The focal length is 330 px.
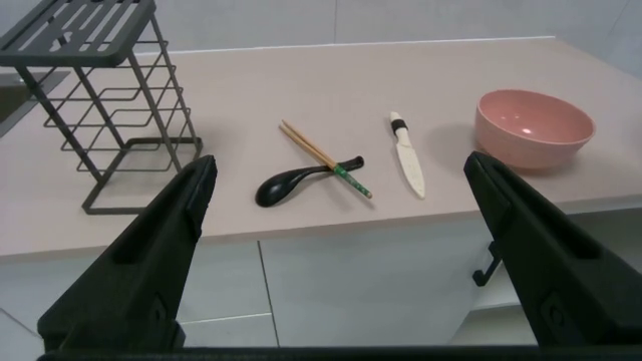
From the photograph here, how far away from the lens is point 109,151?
0.494m

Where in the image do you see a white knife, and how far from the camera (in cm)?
(407, 164), 46.3 cm

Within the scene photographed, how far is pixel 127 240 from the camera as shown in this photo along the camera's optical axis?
0.084 meters

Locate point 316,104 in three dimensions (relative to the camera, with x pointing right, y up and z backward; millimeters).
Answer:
(-7, 148, -607)

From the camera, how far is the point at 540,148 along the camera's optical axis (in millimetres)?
407

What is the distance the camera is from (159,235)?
0.088 meters

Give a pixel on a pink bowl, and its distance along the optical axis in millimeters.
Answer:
(534, 126), 506 millimeters

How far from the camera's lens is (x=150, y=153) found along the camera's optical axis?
0.491m

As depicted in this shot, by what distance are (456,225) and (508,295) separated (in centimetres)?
39.7

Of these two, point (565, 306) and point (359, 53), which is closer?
point (565, 306)

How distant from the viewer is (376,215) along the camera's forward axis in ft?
1.320

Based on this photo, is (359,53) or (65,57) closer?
(65,57)

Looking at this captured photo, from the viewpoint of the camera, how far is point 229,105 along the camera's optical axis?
60.7cm

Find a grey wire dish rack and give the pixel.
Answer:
(98, 94)

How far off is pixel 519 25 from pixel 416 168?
0.711 meters

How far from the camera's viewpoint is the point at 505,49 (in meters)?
0.843

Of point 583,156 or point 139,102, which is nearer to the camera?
point 583,156

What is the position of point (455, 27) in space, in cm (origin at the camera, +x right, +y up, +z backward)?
(35.8, 41.4, -85.9)

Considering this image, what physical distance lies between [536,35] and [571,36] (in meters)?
0.111

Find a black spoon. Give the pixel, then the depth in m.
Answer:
[297, 182], 0.420 m

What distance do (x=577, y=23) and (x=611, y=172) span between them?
2.213 ft
